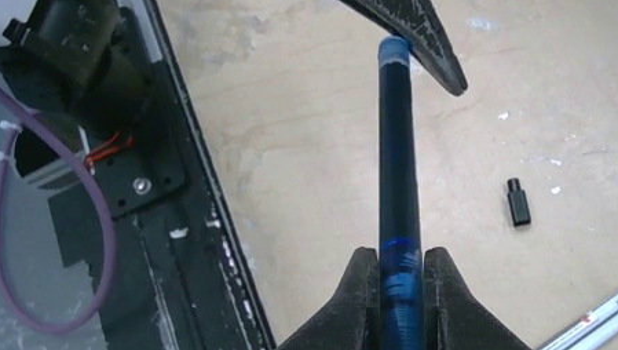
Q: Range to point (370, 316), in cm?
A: Approx. 10 cm
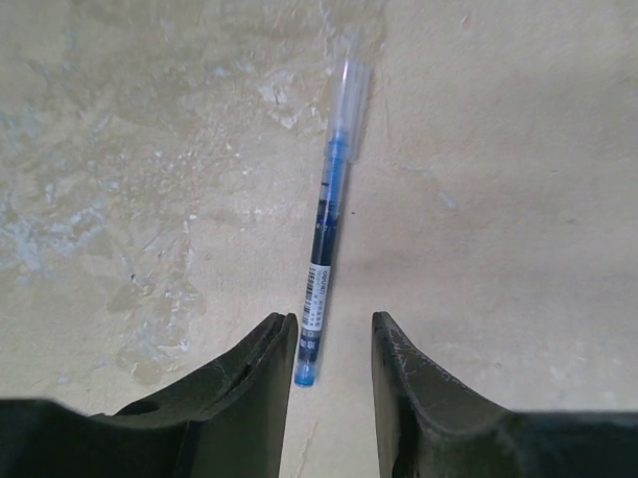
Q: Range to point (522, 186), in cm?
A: Approx. 19 cm
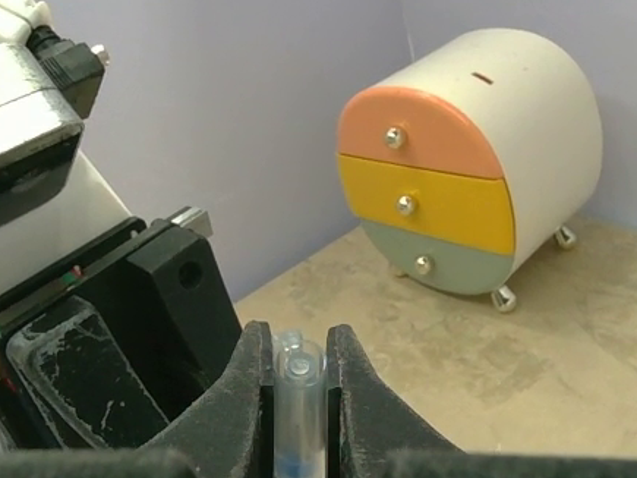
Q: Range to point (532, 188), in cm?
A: Approx. 59 cm
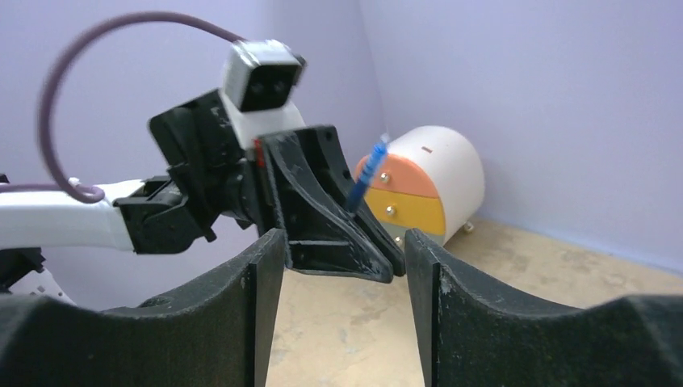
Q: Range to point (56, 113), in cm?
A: Approx. 59 cm
